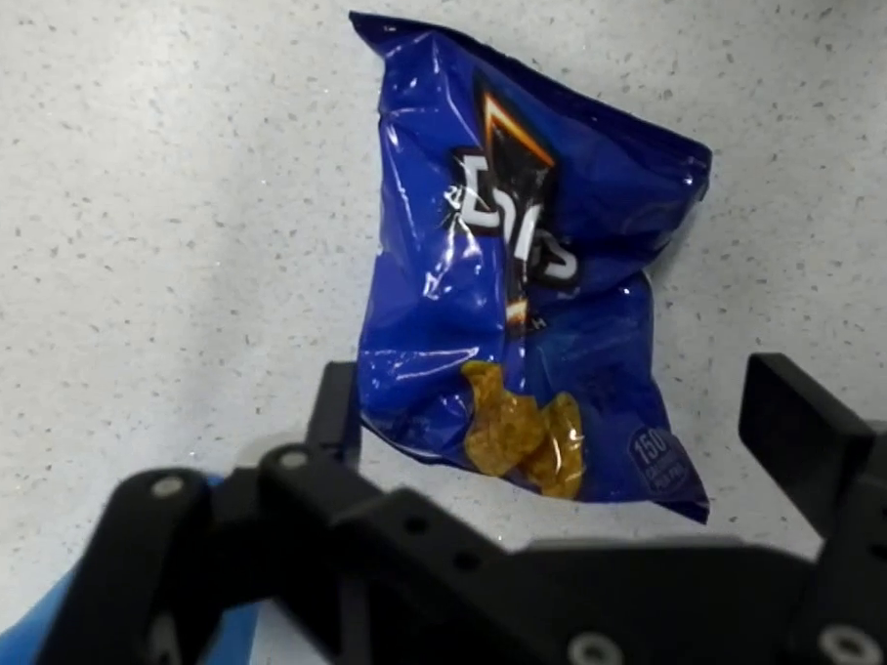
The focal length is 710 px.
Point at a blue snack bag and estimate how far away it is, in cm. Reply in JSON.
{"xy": [543, 189], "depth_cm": 17.7}
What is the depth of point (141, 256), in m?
0.253
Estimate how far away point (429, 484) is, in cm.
28.1
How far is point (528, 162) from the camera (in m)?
0.178
